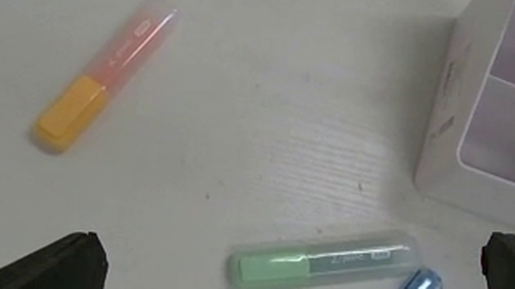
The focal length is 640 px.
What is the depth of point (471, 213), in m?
0.426
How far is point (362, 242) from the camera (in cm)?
39.7
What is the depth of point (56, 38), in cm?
39.5
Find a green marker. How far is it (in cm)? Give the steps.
Pixel: (275, 266)
Edges: (229, 273), (418, 251)
Span in the image = √((418 − 229)² + (273 − 251)²) = 190 px
Real span ≈ 11.8 cm
Distance from the camera = focal length × real span / span in the image = 640 × 11.8 / 190 = 39.7 cm
